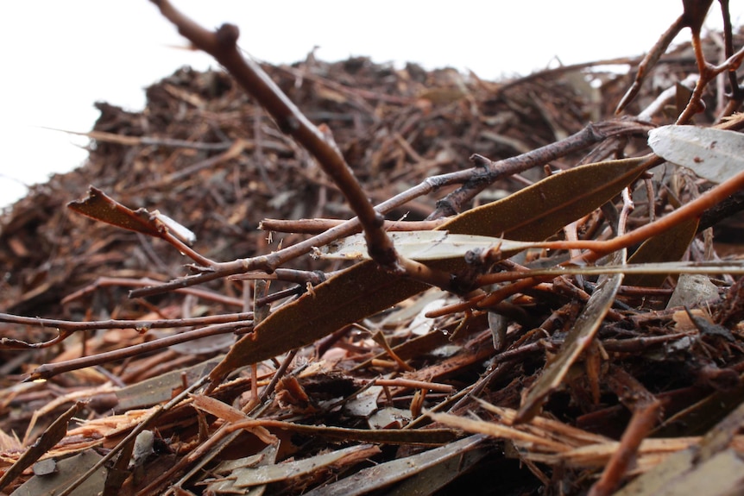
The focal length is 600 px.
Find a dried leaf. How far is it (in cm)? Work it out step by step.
Pixel: (393, 290)
Edges: (210, 376), (641, 159)
Apparent size = sqrt((641 - 210)^2 + (376 - 159)^2) = 483 px
Physical size: about 12.4 cm
Distance = focal length * physical size / apparent size = 600 * 12.4 / 483 = 15.4 cm
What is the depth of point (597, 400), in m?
0.132
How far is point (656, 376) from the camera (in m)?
0.138
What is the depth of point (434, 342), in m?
0.208
